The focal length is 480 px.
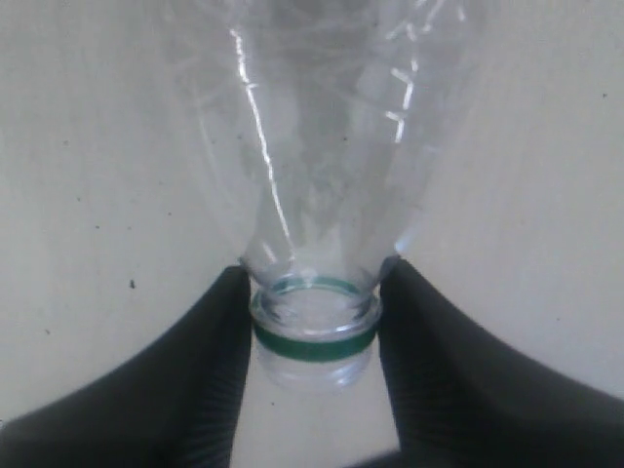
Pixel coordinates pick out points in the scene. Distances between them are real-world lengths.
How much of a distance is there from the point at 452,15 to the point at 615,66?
47mm

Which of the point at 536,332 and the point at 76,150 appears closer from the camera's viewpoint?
the point at 76,150

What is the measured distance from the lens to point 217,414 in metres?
0.089

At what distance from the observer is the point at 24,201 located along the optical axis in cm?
15.0

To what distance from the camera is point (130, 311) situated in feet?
0.546

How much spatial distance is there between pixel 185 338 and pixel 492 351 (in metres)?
0.055

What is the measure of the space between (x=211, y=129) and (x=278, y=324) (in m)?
0.061

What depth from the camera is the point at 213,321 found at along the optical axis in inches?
3.81

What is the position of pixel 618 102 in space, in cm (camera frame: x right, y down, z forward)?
(8.6, -3.0, 13.5)

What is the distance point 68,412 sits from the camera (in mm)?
65

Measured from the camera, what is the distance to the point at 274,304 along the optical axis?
0.119 metres

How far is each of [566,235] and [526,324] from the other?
1.37 inches

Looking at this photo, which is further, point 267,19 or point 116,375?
point 267,19

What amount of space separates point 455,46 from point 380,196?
0.046 m

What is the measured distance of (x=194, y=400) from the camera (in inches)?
2.80

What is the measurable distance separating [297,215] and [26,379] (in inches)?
4.81

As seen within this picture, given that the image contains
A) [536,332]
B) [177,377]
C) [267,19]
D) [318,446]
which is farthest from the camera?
[318,446]

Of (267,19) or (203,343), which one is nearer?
(203,343)

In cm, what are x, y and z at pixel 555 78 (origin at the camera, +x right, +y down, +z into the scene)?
(6.7, -3.6, 13.2)

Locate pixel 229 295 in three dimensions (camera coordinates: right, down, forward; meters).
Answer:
(-0.018, 0.019, 0.110)

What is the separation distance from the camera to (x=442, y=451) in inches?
3.24

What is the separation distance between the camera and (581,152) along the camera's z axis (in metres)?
0.141

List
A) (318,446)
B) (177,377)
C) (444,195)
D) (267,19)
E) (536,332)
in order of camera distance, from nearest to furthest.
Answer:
(177,377)
(267,19)
(444,195)
(536,332)
(318,446)
